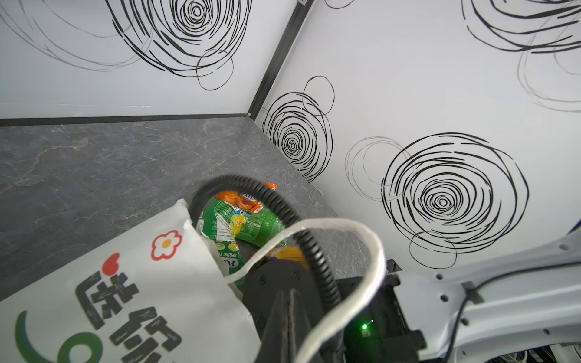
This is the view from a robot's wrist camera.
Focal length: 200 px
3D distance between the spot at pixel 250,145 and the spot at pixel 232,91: 19 centimeters
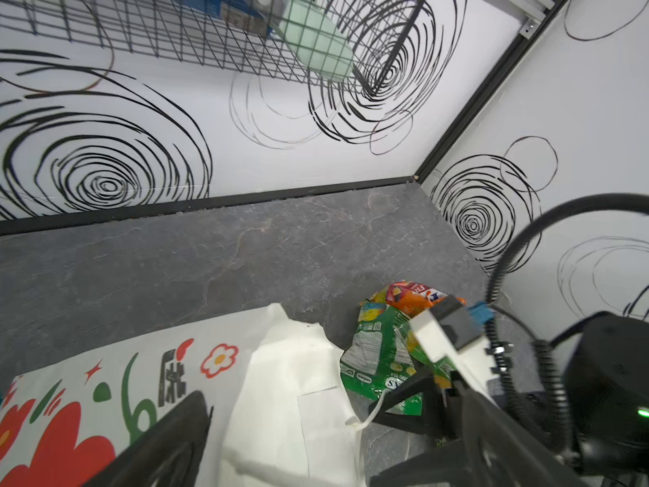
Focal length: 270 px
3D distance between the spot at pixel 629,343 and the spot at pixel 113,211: 61 centimeters
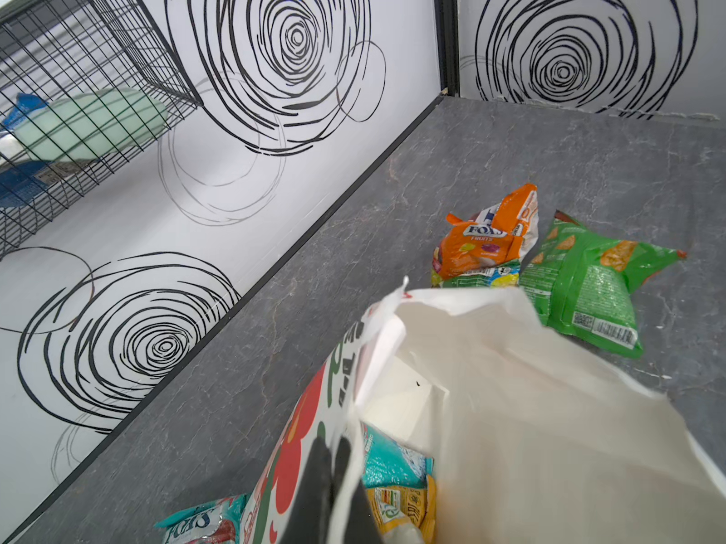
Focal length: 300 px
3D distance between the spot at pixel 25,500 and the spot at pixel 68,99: 60 centimeters
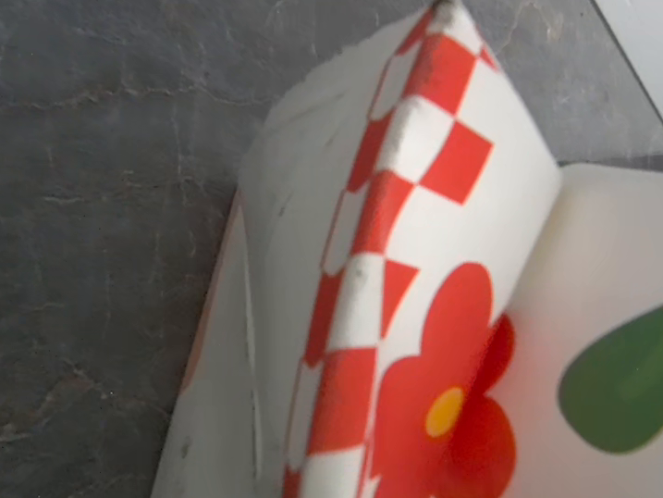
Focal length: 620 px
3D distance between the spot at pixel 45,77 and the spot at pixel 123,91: 2 centimeters
